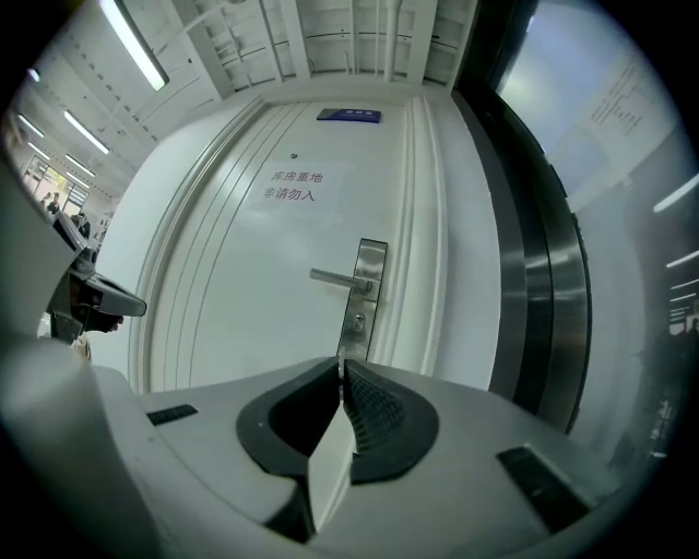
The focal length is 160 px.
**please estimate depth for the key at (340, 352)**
Roughly 0.357 meters.

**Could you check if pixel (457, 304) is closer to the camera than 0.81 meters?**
Yep.

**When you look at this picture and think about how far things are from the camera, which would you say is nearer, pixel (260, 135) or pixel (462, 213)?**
Pixel (462, 213).

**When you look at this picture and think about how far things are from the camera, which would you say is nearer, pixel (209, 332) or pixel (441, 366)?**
Pixel (441, 366).

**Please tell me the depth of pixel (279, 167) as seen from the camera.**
Roughly 0.516 meters.

